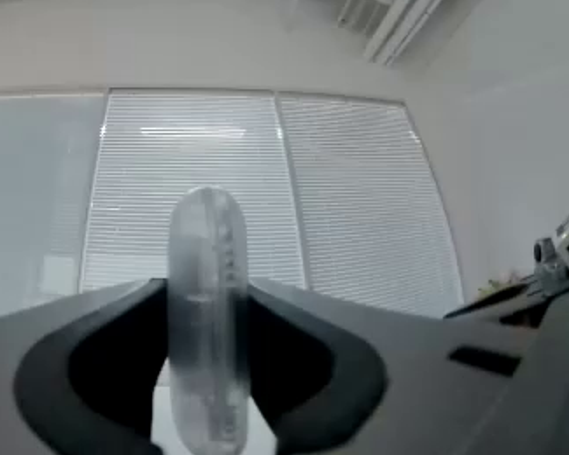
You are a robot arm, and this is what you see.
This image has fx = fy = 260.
How far does the camera sit from pixel (268,244)?
1.28 metres
For this photo, is pixel (259,90) or pixel (389,65) closer to the camera?
pixel (259,90)
Quick one: depth of pixel (126,65)?
1.17 metres
Depth to pixel (263,195), please.
1.32 metres
distance from pixel (263,195) to pixel (126,65)?
1.14 metres
Please give distance of pixel (259,90) from pixel (240,174).
0.58 metres
